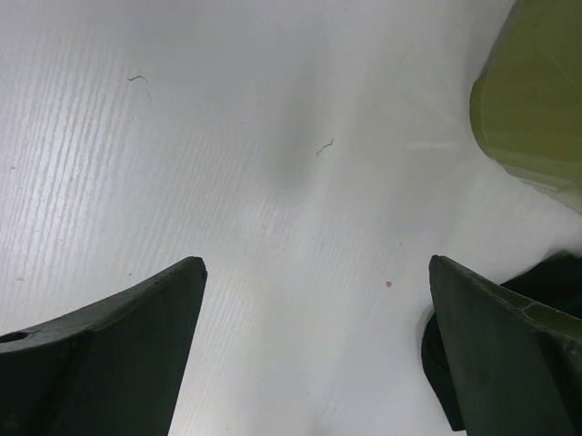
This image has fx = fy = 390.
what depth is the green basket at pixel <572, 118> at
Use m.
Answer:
0.199 m
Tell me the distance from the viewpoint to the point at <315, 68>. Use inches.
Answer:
11.1 in
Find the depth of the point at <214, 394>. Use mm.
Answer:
333 mm
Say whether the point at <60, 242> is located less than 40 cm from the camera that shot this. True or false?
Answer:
true
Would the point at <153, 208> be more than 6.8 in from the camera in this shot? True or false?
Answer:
true
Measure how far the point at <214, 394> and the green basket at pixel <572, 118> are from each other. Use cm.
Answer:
32.4 cm
